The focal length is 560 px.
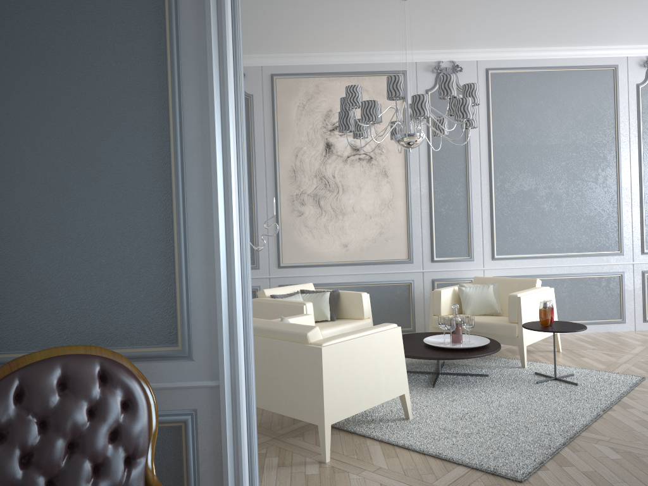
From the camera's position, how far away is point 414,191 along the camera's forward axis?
211 inches

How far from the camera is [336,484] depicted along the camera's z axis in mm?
2442

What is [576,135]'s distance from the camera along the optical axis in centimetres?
542

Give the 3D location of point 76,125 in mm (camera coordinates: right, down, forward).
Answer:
(-735, -320, 1669)

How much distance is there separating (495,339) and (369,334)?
1.78 m

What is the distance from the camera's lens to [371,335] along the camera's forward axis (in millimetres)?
2993

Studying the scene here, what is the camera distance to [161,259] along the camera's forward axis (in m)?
1.68

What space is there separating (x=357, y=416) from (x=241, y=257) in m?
1.85

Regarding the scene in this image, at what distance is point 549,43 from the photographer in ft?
17.1

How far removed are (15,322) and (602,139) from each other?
534 centimetres

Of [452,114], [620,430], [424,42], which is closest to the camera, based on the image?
[620,430]

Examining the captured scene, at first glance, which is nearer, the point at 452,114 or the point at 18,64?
the point at 18,64

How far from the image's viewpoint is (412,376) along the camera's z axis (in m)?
4.09

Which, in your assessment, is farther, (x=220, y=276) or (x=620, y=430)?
(x=620, y=430)

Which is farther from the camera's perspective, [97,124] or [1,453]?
[97,124]

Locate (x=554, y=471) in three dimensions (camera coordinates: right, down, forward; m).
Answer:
(1.02, 1.06, 2.49)

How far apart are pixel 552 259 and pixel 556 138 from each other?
3.81ft

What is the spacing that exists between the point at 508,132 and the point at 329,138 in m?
1.73

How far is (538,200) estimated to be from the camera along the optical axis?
17.8 feet

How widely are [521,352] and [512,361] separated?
0.70 feet

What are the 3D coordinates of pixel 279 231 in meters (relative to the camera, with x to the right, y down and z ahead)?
(-0.42, -0.02, 5.32)

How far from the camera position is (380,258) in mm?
5363

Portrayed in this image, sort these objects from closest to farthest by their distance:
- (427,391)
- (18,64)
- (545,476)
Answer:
(18,64), (545,476), (427,391)
